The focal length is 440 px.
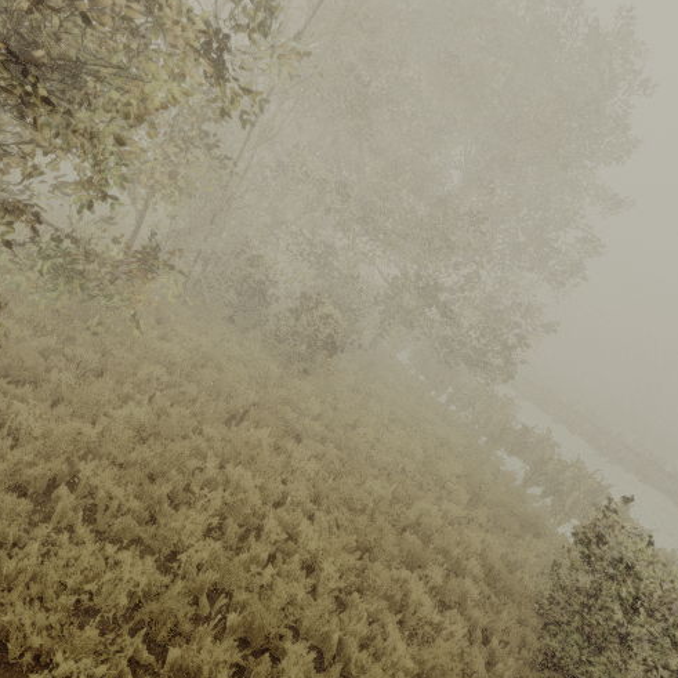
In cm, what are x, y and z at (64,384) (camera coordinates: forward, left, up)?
(728, 445, -72)

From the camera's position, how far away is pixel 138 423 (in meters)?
7.21

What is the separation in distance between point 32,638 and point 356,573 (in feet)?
15.2

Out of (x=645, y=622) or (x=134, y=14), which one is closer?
(x=134, y=14)

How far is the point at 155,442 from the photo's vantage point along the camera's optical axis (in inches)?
281

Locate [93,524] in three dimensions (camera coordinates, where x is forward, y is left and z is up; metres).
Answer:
(5.75, 3.09, -2.32)

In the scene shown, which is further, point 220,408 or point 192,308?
point 192,308

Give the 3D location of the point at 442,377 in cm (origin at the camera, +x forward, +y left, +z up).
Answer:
(1975, -464, -169)

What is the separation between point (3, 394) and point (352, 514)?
19.8 feet

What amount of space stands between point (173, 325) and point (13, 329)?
13.2ft

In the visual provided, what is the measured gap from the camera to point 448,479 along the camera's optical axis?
11.5m

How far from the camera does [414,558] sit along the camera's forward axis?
786 centimetres

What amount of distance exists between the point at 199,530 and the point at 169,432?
2.00 m

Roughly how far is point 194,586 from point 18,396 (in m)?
3.90

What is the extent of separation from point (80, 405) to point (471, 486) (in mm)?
9298

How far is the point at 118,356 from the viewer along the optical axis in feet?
27.3

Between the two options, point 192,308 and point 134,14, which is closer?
point 134,14

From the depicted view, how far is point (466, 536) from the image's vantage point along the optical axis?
31.2 feet

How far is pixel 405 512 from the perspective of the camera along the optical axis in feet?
30.9

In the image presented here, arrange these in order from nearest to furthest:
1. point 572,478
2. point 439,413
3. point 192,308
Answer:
point 192,308, point 572,478, point 439,413

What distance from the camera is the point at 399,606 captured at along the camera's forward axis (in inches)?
282

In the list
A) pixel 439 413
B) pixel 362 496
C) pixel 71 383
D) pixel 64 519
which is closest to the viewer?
pixel 64 519
